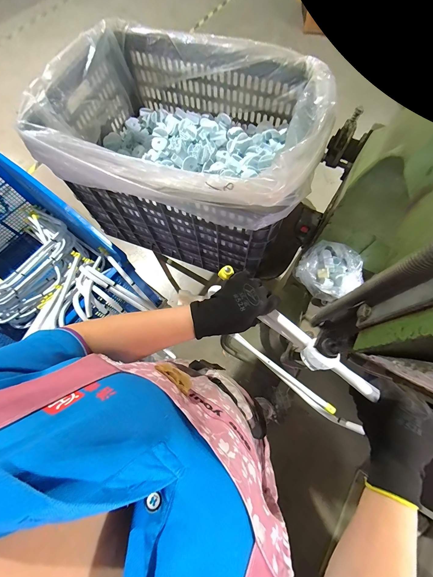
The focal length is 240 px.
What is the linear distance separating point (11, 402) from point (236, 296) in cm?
27.8

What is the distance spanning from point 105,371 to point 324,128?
1.668 feet

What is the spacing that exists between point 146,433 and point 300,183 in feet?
1.414

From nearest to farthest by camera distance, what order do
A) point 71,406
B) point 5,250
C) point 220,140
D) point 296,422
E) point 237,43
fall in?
1. point 71,406
2. point 237,43
3. point 220,140
4. point 296,422
5. point 5,250

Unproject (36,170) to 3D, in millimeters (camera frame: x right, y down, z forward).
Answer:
(-1451, -952, 1947)

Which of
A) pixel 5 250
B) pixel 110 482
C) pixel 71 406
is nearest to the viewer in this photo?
pixel 110 482

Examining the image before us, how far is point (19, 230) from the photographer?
1597 mm

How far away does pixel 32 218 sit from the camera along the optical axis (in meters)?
1.324

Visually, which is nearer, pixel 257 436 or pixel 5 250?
pixel 257 436

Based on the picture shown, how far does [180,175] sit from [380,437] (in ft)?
1.634

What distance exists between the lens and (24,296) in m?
1.261

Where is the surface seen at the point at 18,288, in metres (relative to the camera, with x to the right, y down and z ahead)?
(-1.006, 0.002, 1.232)

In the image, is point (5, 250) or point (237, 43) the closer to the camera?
point (237, 43)

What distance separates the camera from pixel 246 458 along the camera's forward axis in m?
0.228

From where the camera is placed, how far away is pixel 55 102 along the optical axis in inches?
22.05

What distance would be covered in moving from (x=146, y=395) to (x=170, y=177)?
36.5 cm

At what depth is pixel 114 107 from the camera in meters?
0.755

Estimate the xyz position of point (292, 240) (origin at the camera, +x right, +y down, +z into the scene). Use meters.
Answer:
(0.247, -0.153, 0.784)

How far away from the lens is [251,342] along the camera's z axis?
132.4 cm

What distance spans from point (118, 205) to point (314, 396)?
81.6 centimetres

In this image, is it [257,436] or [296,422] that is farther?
[296,422]

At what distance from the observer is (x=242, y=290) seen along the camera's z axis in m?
0.379

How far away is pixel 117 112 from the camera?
0.774 metres
